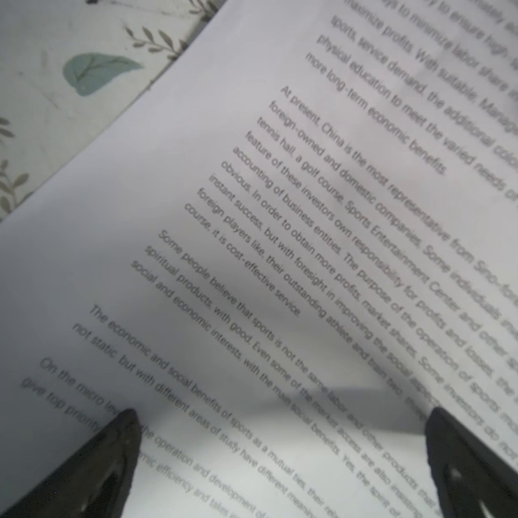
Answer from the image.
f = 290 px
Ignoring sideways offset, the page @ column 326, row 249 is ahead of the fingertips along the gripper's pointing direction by 3 cm.
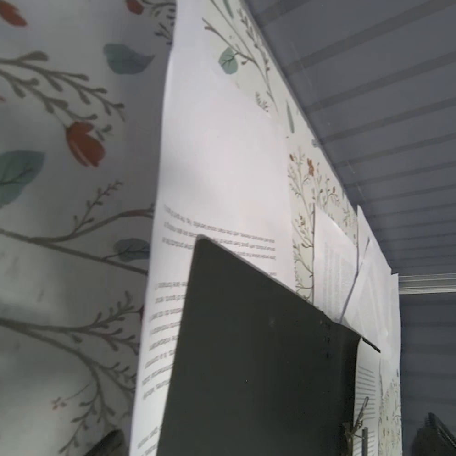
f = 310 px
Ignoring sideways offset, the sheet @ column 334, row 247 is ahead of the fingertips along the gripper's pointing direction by 30 cm.
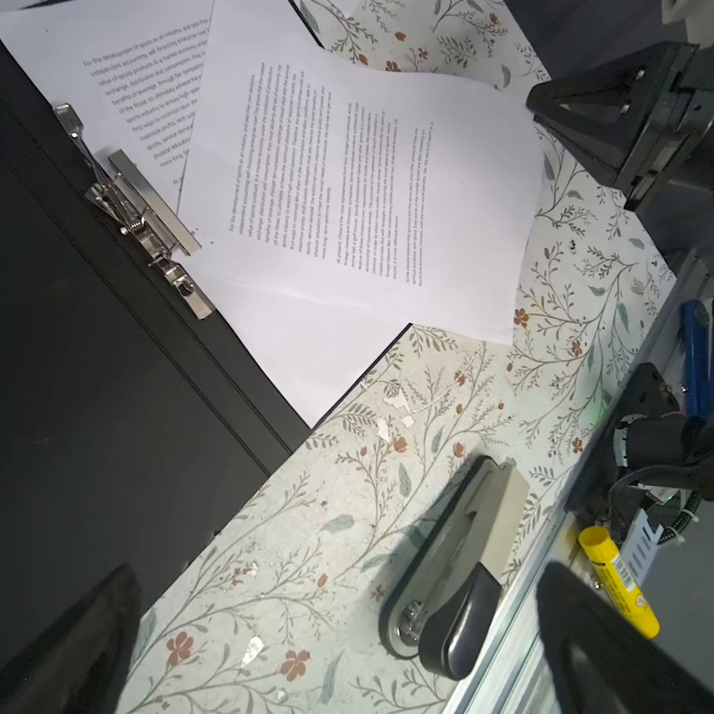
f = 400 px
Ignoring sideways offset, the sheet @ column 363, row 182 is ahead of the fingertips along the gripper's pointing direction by 30 cm.
